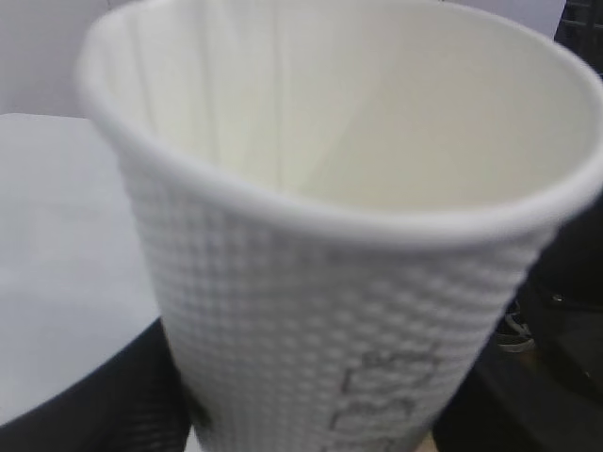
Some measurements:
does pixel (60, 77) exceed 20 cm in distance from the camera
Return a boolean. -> true
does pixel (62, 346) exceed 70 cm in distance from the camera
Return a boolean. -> false
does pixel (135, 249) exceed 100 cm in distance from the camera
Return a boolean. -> false
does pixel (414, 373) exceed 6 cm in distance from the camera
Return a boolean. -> true
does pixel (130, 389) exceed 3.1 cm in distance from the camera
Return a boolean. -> true
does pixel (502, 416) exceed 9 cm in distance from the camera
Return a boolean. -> false
